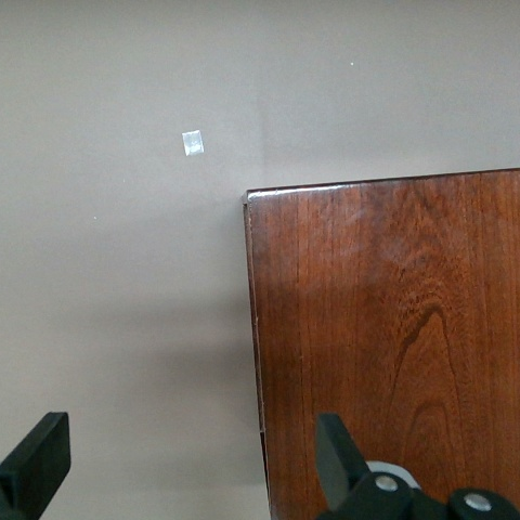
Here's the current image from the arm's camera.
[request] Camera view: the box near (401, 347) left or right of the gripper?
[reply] right
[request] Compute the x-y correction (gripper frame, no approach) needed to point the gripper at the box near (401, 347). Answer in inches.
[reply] 6.7 inches right, then 1.2 inches down
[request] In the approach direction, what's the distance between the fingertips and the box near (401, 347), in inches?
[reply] 8.1 inches
